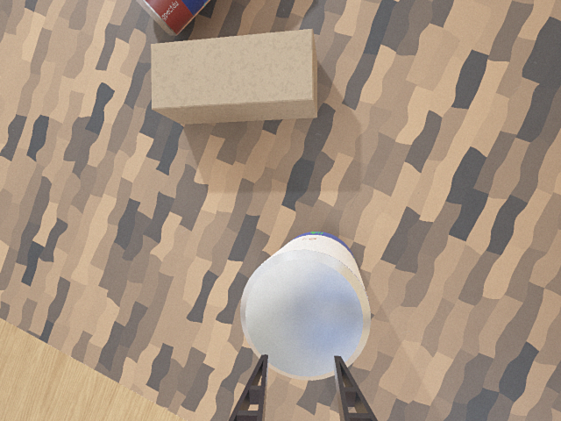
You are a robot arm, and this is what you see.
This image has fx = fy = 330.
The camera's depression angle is 80°.
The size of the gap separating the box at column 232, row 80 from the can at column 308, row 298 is 9.6 cm.
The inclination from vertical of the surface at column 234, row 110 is 0°.
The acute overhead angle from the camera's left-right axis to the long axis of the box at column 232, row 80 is 0°.
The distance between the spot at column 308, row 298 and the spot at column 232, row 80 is 16.6 cm.
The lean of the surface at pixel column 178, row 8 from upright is 13°.
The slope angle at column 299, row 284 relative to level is 0°.
